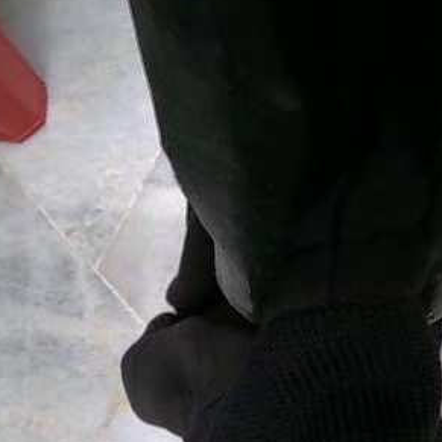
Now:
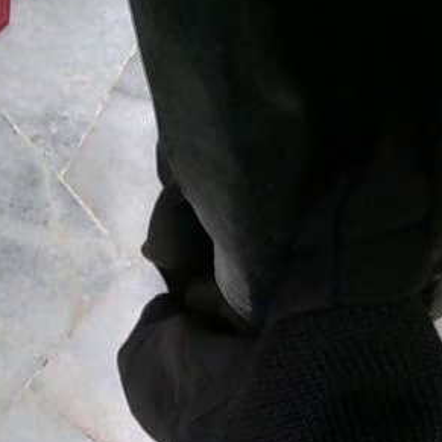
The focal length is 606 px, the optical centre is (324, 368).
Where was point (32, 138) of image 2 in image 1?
[67, 232]
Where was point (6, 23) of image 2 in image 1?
[43, 124]
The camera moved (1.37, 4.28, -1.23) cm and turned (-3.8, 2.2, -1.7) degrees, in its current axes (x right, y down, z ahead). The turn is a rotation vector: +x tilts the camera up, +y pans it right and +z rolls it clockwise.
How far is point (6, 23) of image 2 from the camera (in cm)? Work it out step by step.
In image 1: (43, 124)
Lens distortion: too large to triangulate
Depth ≈ 56.1 cm
